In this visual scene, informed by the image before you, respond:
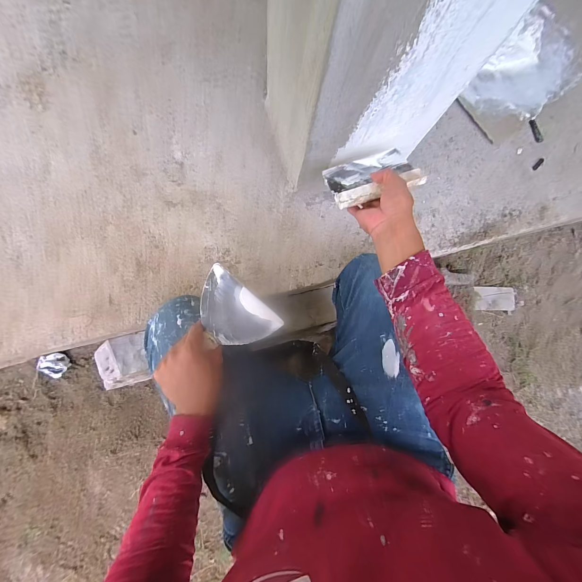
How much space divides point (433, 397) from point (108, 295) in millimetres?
644

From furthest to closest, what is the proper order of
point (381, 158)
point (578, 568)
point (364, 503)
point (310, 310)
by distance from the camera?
point (310, 310)
point (381, 158)
point (364, 503)
point (578, 568)

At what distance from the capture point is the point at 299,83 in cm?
40.8

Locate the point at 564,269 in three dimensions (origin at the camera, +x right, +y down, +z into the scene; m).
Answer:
(0.860, -0.066, 0.853)

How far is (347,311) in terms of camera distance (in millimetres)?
533

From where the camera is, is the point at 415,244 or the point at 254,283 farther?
the point at 254,283

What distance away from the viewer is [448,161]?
675 mm

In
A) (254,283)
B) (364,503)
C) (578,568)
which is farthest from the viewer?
(254,283)

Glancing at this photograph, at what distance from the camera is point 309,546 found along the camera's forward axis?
241mm

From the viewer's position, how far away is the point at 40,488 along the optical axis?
2.192 feet

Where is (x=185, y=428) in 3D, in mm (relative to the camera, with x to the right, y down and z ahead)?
(-149, 193, 382)

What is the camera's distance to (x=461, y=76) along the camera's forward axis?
0.39m

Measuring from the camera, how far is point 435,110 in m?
0.45

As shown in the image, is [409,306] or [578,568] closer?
[578,568]

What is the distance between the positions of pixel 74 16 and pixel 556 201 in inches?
49.71

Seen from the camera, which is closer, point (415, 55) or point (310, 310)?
point (415, 55)

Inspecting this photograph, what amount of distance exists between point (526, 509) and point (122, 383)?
2.429ft

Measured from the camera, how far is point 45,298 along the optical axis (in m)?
0.58

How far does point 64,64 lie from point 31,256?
0.46 meters

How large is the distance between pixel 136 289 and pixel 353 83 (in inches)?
21.87

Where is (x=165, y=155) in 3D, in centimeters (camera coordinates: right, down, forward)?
(-29.2, -31.7, 63.3)

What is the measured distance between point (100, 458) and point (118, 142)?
0.77m

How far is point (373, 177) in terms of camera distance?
17.76 inches
